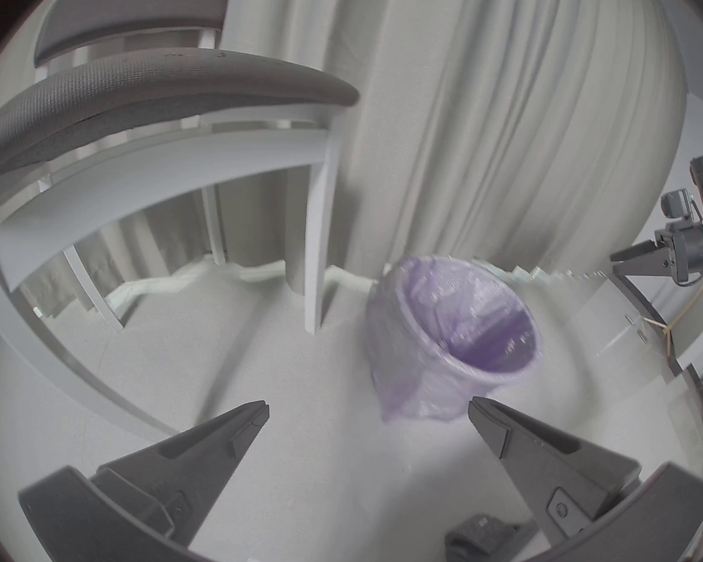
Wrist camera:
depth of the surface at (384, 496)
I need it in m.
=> Close to 0.246 meters.
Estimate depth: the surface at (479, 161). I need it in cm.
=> Roughly 40.9 centimeters from the viewpoint.
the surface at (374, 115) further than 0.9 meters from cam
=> No.
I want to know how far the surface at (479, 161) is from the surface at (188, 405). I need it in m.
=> approx 0.765 meters
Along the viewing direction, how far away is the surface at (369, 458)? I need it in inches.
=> 11.5 inches from the camera.
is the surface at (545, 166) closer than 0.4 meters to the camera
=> No.
